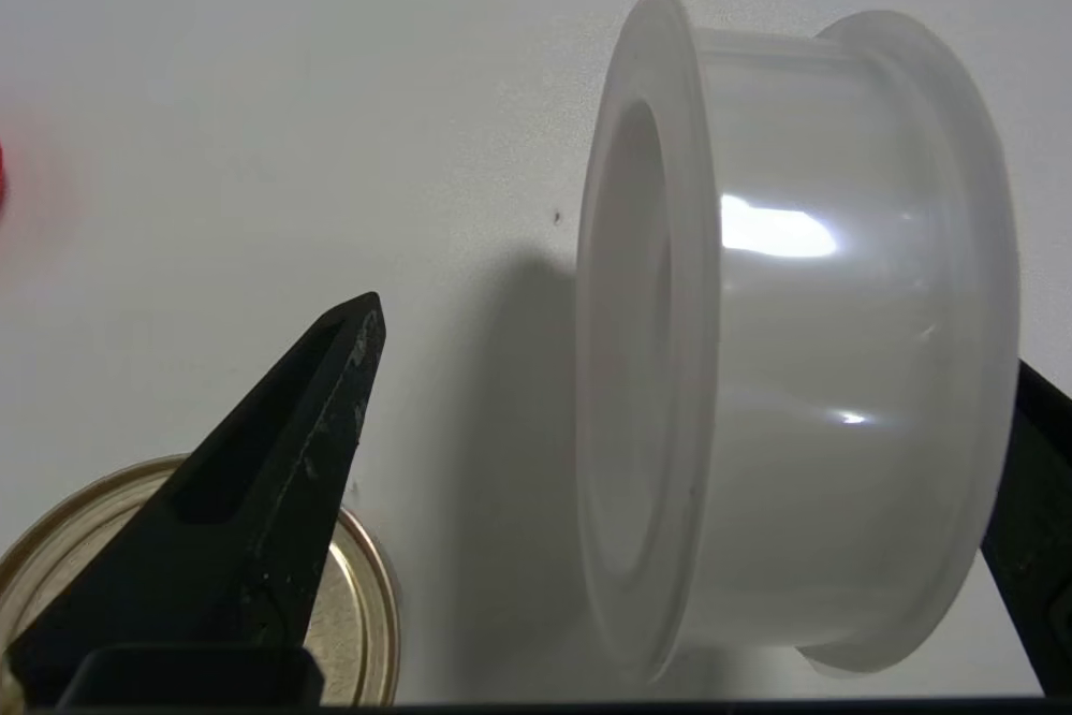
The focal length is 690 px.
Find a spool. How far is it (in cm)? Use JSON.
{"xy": [796, 334], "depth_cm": 7.4}
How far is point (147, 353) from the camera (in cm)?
15.7
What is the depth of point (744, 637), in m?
0.093
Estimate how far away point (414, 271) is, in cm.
17.2
